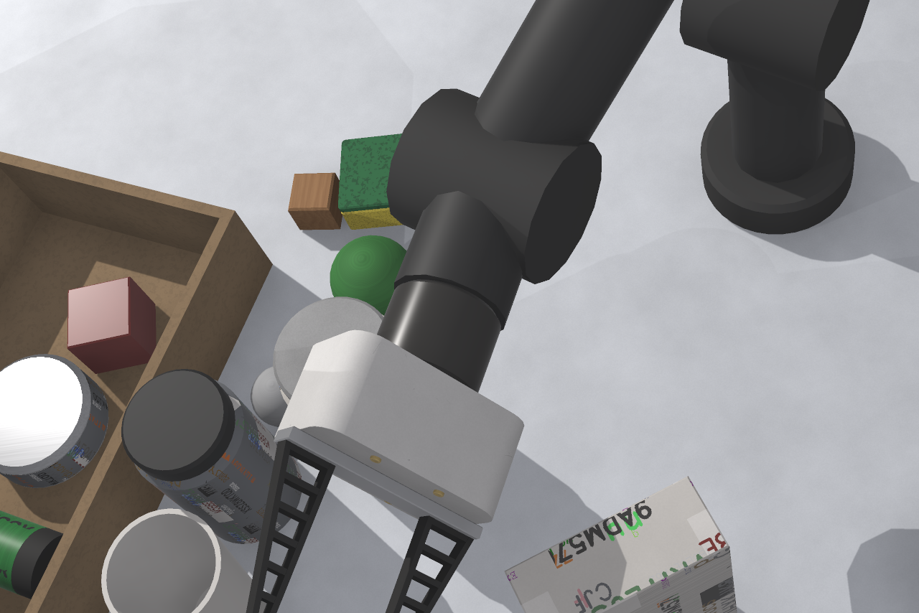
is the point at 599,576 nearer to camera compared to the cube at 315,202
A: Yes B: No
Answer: A
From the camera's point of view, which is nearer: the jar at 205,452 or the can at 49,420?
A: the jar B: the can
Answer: A
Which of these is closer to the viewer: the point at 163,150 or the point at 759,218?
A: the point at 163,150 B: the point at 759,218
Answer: B
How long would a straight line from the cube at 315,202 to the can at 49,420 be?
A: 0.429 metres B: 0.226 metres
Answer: B
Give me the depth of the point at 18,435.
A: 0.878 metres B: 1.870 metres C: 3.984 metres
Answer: A
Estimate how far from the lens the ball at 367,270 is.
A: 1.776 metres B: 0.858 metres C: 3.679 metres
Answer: B
